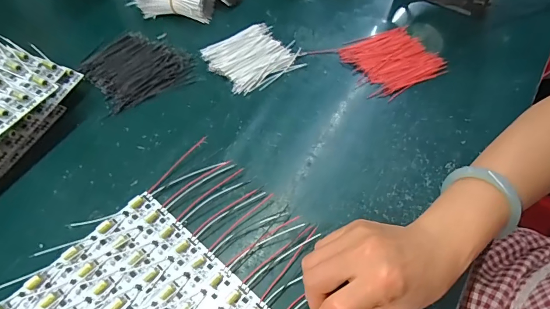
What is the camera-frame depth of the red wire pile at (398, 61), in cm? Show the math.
Opposite edges: (336, 51), (446, 67)
Physical span across the line of sight ≈ 13.6 cm
Span in pixels = √((446 - 336)² + (67 - 51)²) = 111 px
Focal length ≈ 350 px
Depth = focal length × physical span / span in pixels = 350 × 13.6 / 111 = 42.9 cm
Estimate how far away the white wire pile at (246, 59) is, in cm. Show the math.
Opposite edges: (200, 51), (305, 65)
Physical span across the line of sight ≈ 13.0 cm
Span in pixels = √((305 - 200)² + (65 - 51)²) = 106 px
Depth = focal length × physical span / span in pixels = 350 × 13.0 / 106 = 42.9 cm
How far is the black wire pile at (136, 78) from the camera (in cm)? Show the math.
Opposite edges: (105, 98), (189, 55)
Physical span across the line of sight ≈ 11.3 cm
Span in pixels = √((189 - 105)² + (98 - 55)²) = 94 px
Depth = focal length × physical span / span in pixels = 350 × 11.3 / 94 = 42.1 cm
